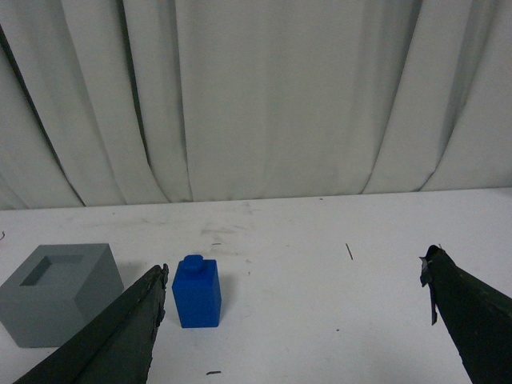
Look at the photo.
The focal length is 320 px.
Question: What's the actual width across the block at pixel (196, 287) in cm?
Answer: 5

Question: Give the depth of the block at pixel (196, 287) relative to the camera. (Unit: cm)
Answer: 34

